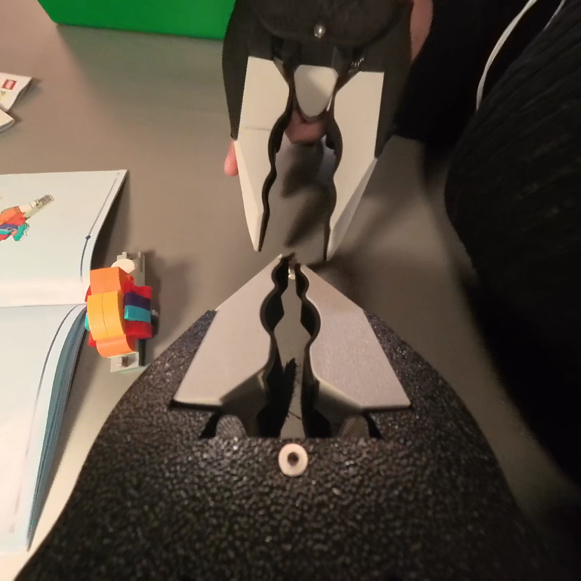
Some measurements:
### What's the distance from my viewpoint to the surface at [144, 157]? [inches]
8.6 in

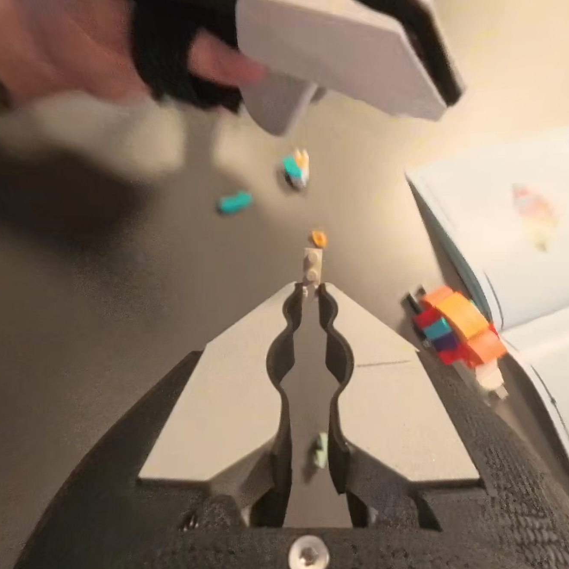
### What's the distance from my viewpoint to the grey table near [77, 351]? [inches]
7.7 in

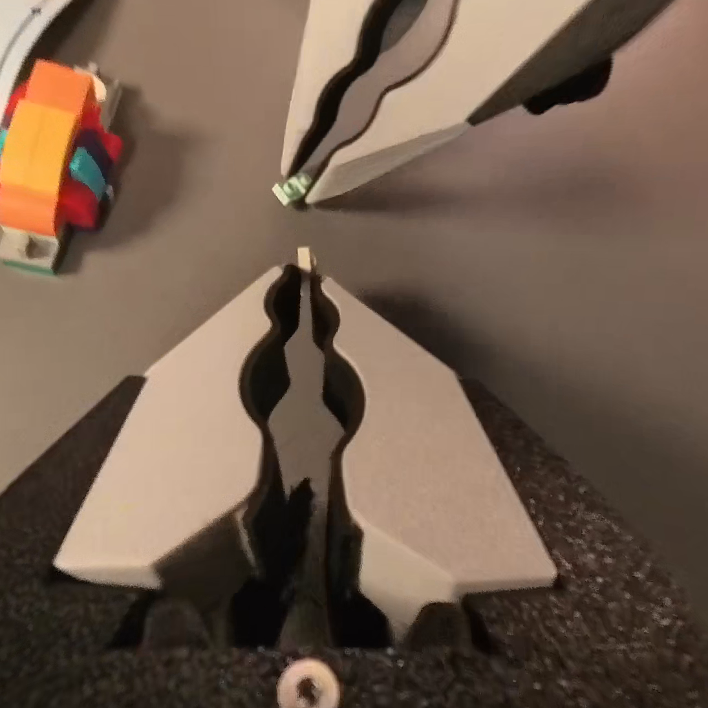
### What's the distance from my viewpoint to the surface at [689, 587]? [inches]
7.4 in

